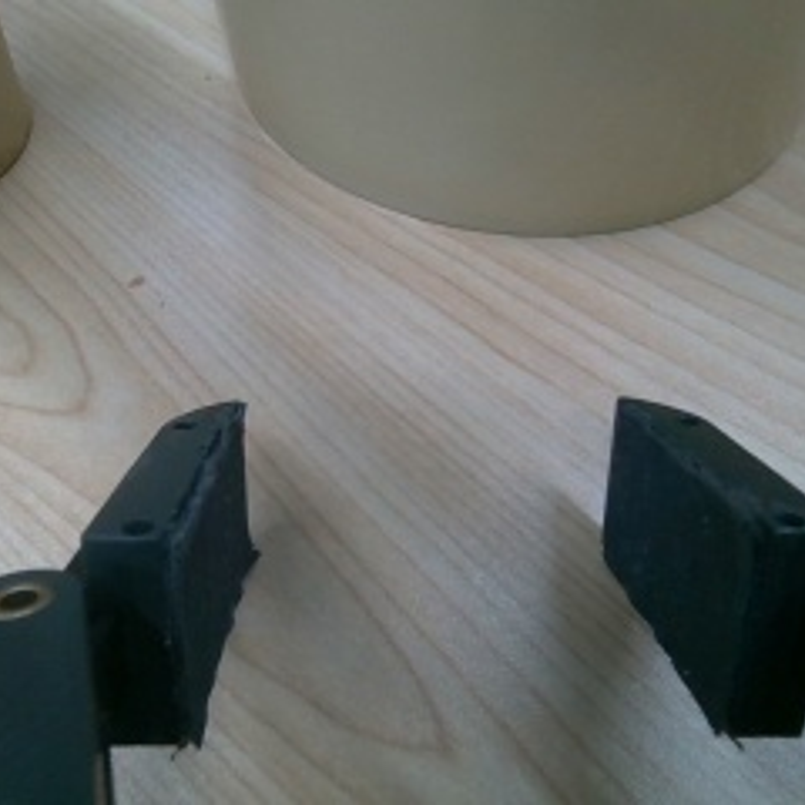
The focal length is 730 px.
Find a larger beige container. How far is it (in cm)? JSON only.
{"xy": [508, 115], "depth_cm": 11.9}
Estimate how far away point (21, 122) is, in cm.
15.1
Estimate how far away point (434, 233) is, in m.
0.141
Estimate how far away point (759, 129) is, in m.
0.132
